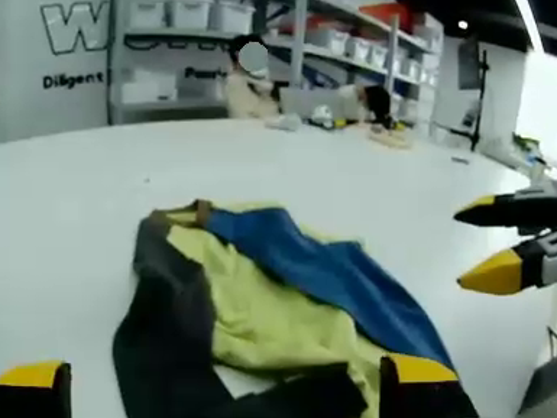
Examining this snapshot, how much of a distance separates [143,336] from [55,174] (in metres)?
0.471

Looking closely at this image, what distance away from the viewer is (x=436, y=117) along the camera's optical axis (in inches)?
186.02

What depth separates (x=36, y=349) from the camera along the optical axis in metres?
0.166

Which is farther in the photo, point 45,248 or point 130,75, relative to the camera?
point 130,75

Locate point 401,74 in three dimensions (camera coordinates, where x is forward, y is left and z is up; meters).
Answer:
(3.667, -1.722, 1.805)

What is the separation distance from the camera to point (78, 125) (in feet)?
6.888

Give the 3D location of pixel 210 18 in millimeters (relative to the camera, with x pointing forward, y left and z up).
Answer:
(1980, 456, 1463)

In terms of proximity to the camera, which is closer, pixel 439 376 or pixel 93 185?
pixel 439 376

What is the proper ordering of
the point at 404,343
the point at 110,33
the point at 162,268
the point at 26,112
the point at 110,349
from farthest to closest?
the point at 110,33 → the point at 26,112 → the point at 162,268 → the point at 404,343 → the point at 110,349

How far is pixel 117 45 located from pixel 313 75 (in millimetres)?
2326

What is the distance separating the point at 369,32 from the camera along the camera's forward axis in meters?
3.449

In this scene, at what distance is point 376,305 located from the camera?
0.816 ft

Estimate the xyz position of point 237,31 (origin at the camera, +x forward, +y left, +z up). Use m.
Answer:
(2.081, 0.261, 1.376)

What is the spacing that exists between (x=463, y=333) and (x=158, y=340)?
29.5 cm

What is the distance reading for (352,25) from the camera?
326.8 cm

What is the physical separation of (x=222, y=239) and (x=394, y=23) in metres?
3.923

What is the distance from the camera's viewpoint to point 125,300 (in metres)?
0.243

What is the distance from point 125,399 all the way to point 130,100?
2.087m

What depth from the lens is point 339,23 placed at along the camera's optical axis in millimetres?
3227

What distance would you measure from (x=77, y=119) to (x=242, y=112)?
4.977ft

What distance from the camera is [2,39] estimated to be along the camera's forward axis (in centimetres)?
136.1

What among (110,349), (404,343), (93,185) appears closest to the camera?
(110,349)
